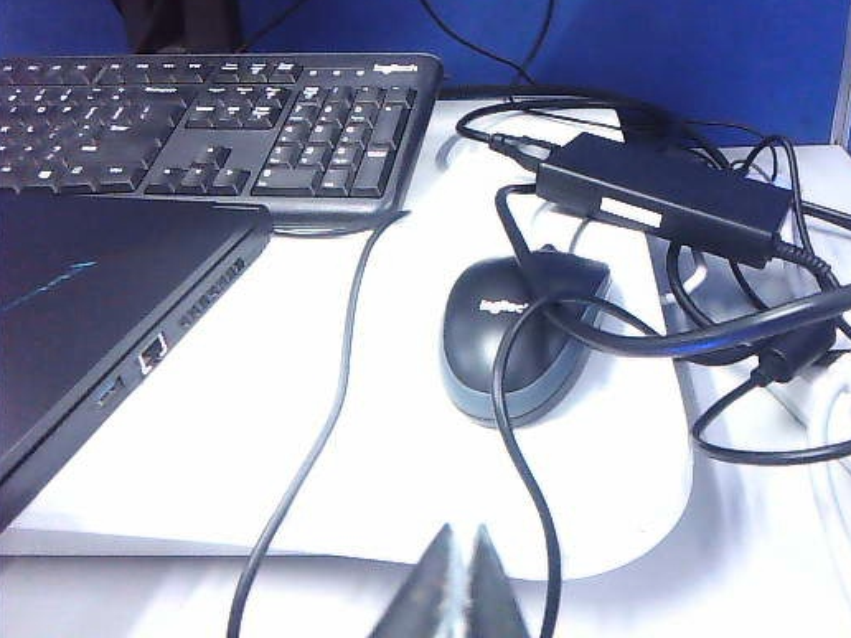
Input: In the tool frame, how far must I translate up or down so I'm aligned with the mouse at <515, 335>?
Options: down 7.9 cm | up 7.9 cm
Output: down 7.9 cm
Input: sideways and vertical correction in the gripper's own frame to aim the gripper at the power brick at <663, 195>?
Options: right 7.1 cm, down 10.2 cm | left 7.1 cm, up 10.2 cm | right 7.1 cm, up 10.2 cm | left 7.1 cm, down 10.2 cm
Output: right 7.1 cm, down 10.2 cm
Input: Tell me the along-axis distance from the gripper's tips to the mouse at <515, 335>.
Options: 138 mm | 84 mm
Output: 138 mm
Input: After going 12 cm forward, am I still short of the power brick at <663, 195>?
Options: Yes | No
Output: Yes
